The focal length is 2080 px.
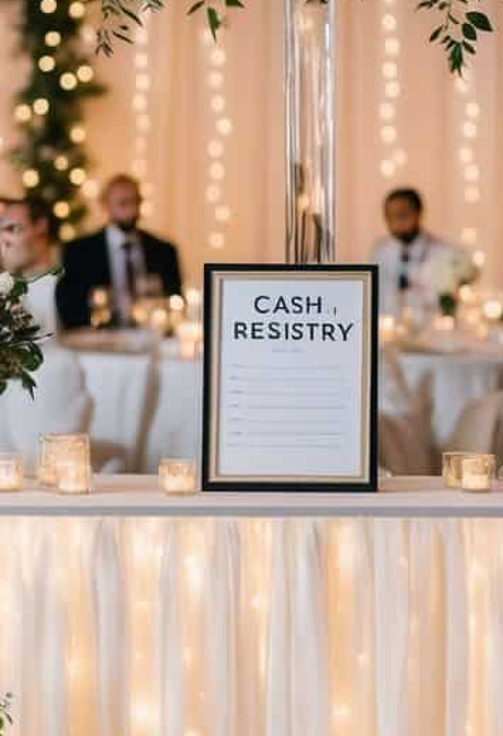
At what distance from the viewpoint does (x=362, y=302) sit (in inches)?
154

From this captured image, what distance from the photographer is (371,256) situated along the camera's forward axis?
10.3 metres

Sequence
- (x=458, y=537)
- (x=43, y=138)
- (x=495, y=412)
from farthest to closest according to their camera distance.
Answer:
1. (x=43, y=138)
2. (x=495, y=412)
3. (x=458, y=537)

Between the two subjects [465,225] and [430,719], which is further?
[465,225]

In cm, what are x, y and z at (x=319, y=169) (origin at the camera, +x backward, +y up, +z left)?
(-424, 41, -14)

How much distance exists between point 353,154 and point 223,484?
6.83m

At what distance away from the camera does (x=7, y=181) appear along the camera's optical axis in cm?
1053

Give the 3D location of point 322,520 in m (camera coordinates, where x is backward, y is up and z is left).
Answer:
(-3.82, -0.28, -0.13)

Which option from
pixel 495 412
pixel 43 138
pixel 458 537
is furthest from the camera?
pixel 43 138

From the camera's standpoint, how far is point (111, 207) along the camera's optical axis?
9.70 m

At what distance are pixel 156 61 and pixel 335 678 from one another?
7123 mm

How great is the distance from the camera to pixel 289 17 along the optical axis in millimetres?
4198

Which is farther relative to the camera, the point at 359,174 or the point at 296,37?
the point at 359,174

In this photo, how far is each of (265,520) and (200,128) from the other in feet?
23.0

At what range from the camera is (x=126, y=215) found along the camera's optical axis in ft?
31.8

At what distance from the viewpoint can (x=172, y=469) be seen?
393 cm

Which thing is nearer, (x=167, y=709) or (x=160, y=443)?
(x=167, y=709)

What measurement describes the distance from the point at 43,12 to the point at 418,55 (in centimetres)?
192

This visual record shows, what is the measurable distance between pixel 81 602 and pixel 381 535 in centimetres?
56

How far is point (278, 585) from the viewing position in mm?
3805

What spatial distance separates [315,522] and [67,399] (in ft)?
8.98

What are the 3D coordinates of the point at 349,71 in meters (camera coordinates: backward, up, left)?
(-10.58, 1.52, -0.50)

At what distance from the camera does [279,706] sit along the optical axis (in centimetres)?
382
